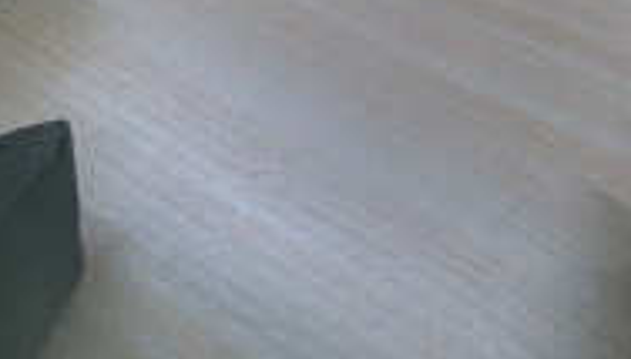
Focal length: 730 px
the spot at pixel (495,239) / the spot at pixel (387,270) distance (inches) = 0.6
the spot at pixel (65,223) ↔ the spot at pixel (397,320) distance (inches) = 1.8
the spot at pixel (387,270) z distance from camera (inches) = 4.1
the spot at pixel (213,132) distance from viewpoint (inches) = 4.4
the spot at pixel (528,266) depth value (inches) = 4.1
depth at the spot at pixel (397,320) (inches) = 4.0
